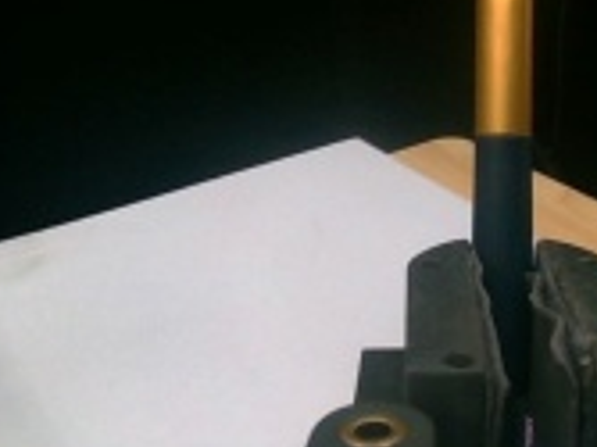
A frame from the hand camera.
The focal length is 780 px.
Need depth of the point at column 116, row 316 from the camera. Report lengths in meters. 0.457
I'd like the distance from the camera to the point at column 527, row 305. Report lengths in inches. 3.4
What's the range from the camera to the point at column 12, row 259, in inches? 20.7
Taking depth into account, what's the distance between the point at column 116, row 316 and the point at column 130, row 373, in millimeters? 57
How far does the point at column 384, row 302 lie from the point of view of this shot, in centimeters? 44.1
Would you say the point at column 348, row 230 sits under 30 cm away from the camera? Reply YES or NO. NO.
